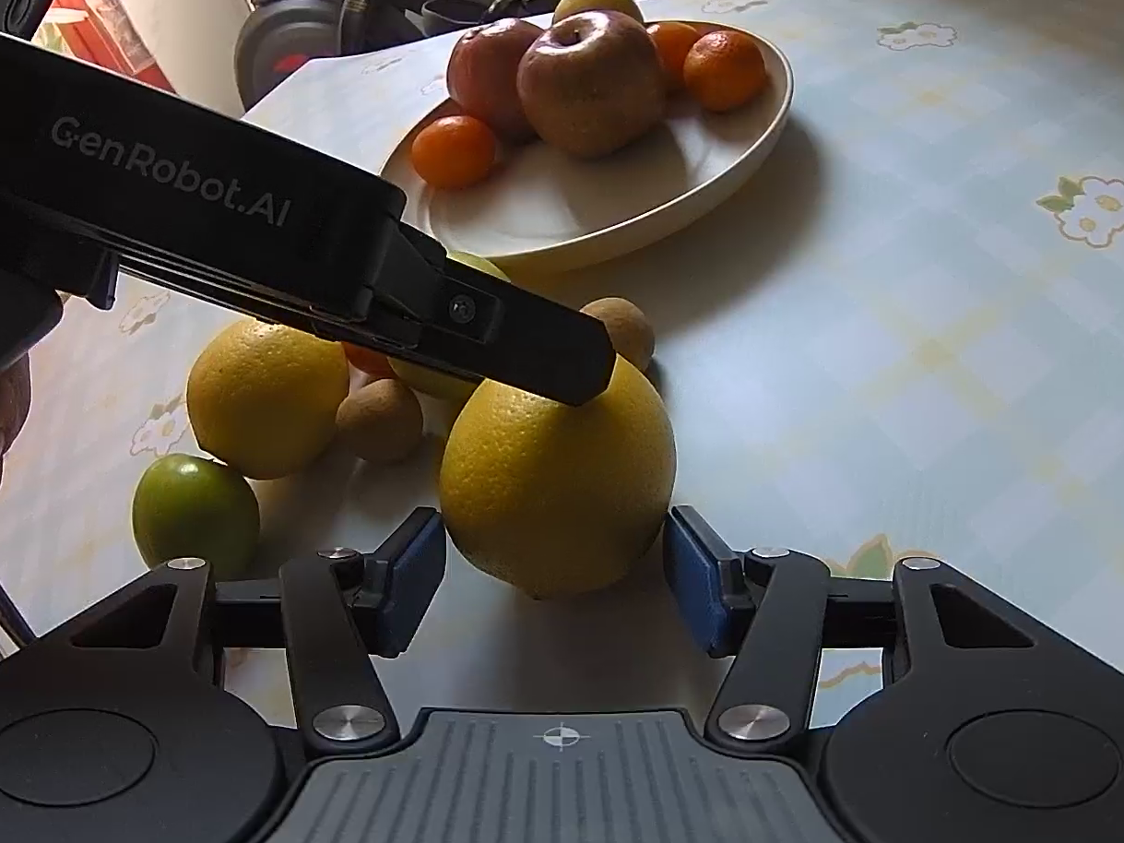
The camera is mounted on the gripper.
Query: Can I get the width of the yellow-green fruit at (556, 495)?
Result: About 4.7 cm, judging by the image.
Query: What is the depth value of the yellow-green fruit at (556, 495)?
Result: About 12.2 cm from the camera.
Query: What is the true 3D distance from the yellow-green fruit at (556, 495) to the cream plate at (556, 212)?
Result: That's roughly 18.3 cm.
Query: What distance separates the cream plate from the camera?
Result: Its depth is about 28.4 cm.
